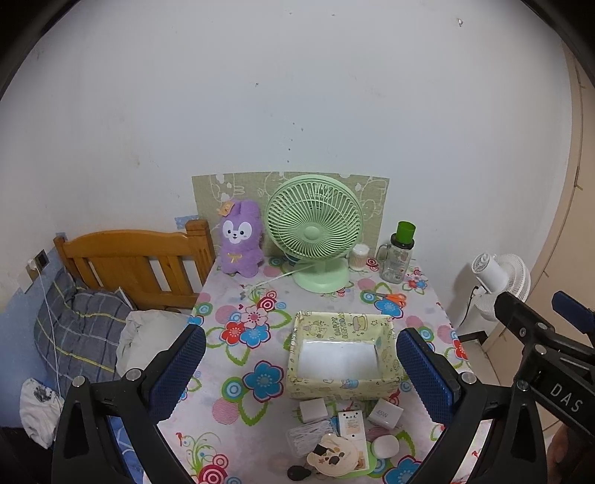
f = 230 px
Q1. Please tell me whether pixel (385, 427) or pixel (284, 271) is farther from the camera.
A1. pixel (284, 271)

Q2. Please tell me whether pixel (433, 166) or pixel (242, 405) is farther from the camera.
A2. pixel (433, 166)

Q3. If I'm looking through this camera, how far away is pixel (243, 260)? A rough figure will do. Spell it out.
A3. sixty-five centimetres

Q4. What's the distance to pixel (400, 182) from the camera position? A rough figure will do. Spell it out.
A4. sixty-two centimetres

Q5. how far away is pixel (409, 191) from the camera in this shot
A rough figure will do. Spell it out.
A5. sixty-four centimetres

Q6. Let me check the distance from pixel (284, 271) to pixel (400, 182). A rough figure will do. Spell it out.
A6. forty-six centimetres

